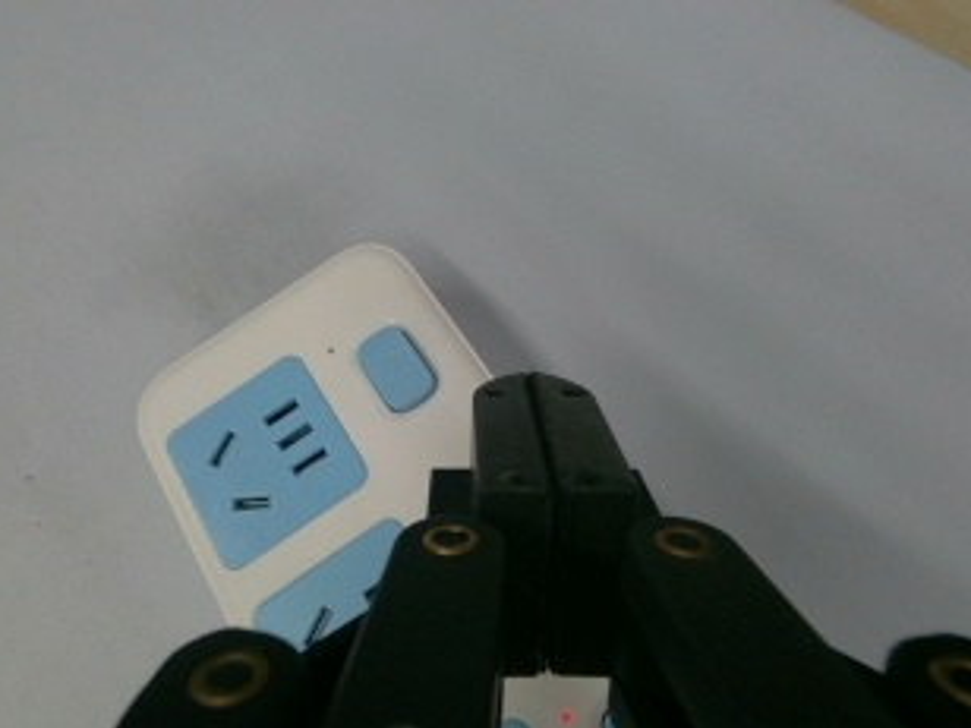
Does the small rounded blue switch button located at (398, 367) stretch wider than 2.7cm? no
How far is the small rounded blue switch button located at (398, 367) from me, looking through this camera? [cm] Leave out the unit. 14.1
